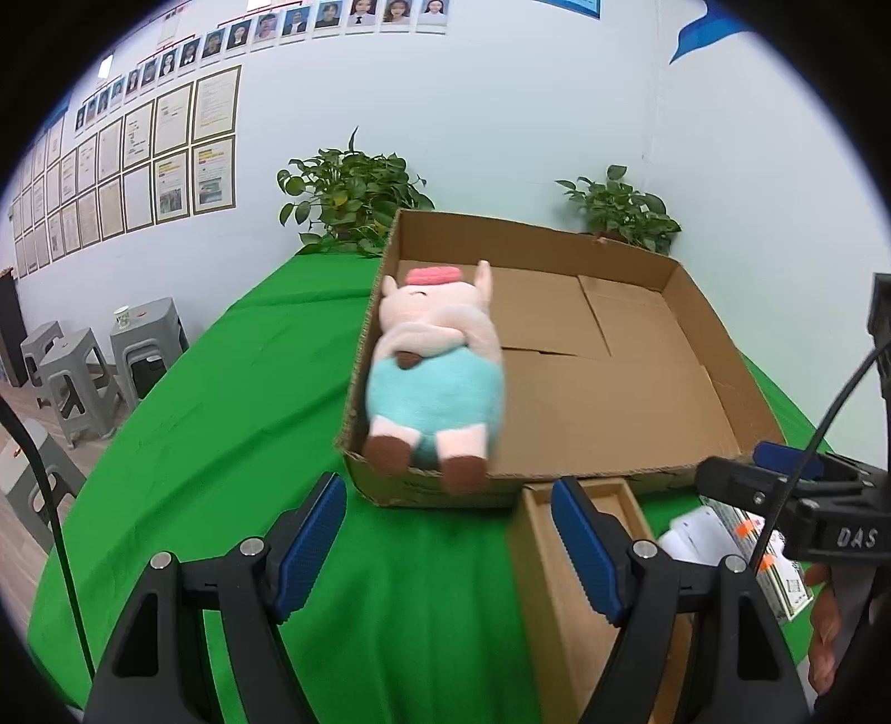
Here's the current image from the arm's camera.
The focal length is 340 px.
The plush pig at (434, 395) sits 204 millimetres from the camera.
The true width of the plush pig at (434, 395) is 87 millimetres.
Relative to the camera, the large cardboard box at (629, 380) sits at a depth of 357 millimetres.
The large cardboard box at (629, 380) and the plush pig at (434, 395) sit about 264 millimetres from each other.
